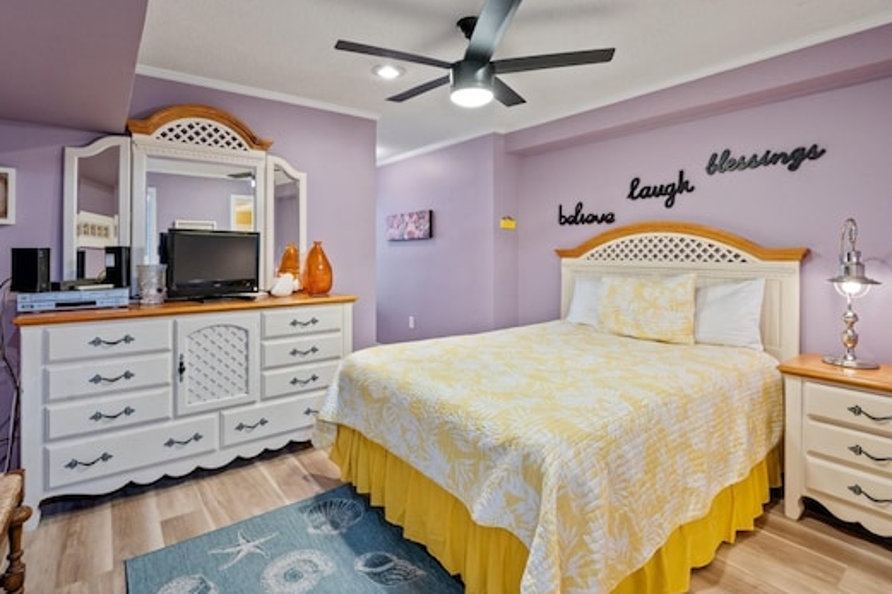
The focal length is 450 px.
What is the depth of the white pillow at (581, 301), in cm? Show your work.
Edge pixels: (584, 276), (584, 325)
True size ≈ 36.2 cm
Apparent size = 325 − 276 = 49 px
Depth = focal length × true size ÷ apparent size = 450 × 36.2 ÷ 49 = 332.4 cm
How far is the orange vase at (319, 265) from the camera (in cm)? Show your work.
Edge pixels: (319, 240), (314, 296)
True size ≈ 38.9 cm
Apparent size = √((319 − 314)² + (296 − 240)²) = 56 px
Depth = focal length × true size ÷ apparent size = 450 × 38.9 ÷ 56 = 312.6 cm
